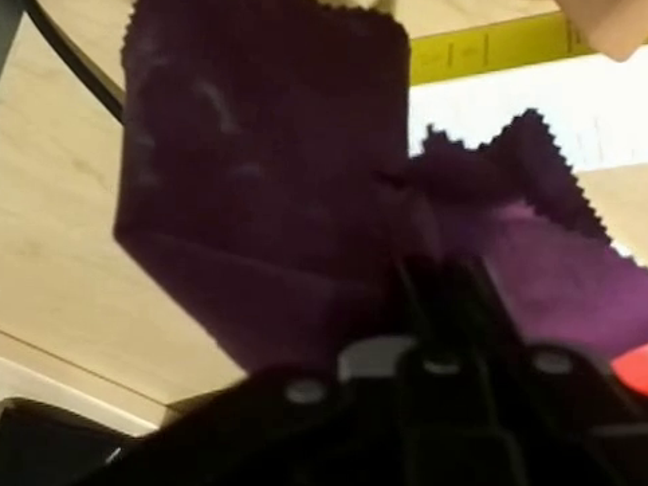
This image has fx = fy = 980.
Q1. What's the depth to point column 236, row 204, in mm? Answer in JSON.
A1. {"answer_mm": 171}

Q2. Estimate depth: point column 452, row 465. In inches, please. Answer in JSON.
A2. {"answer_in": 4}

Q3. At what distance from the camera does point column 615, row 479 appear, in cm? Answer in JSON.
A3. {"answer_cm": 10}

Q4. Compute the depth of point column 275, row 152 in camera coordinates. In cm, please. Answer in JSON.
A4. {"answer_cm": 18}

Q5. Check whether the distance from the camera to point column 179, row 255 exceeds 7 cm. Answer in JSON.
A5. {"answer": true}

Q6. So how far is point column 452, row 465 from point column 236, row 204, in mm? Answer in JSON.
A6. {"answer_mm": 82}

